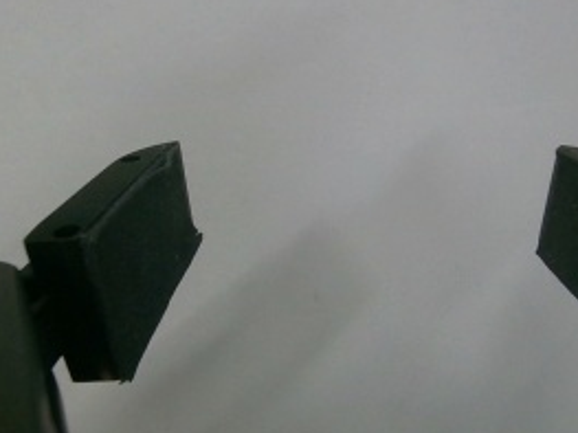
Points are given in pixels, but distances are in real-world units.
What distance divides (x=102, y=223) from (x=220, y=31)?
11.7cm

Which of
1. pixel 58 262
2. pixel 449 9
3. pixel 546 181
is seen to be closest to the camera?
pixel 58 262

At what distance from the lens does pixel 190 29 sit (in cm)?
17.1

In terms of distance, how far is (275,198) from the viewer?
148 mm

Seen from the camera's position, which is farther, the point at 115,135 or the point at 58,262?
the point at 115,135

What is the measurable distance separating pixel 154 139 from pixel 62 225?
0.085m

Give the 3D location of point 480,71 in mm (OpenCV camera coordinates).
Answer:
(70, -53, 169)

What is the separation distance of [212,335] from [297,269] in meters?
0.030

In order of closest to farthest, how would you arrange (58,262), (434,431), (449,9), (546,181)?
(58,262), (434,431), (546,181), (449,9)

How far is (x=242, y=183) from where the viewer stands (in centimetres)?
15.0

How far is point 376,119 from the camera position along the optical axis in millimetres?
160

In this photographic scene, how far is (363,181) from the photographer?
0.496 feet

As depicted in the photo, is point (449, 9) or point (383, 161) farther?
point (449, 9)

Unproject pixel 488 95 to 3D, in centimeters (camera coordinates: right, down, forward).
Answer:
(7.2, -4.4, 16.5)

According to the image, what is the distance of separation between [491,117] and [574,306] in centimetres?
6.9

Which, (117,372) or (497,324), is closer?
(117,372)

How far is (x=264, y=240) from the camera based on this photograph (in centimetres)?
14.3

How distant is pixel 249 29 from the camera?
17.2 centimetres

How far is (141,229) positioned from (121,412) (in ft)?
0.209

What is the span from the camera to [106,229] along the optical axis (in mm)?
75

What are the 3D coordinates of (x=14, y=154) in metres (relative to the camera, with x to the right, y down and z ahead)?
(-0.082, -0.018, 0.152)

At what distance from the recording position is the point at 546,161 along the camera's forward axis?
0.156 m

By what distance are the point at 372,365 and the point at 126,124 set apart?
106mm
